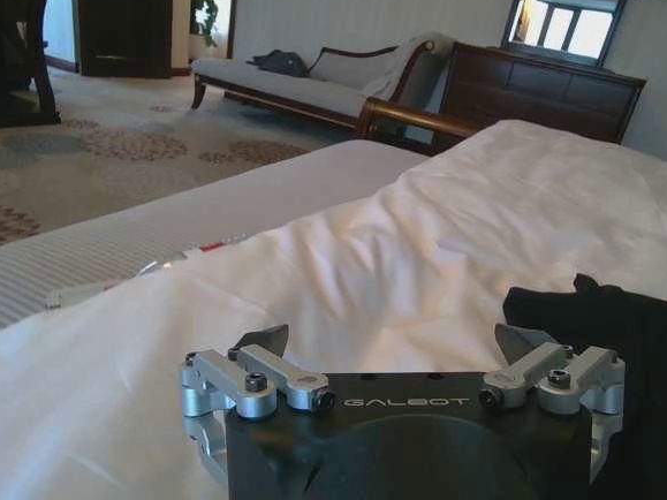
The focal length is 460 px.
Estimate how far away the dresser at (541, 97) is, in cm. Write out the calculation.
True size ≈ 107.5 cm
Endpoints: (449, 79), (631, 115)
Size in the image = sqrt((631 - 449)^2 + (115 - 79)^2) = 186 px
Depth = focal length * true size / size in the image = 460 * 107.5 / 186 = 265.9 cm
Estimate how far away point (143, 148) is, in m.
2.380
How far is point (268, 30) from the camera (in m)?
3.682
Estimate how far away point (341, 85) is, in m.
3.231
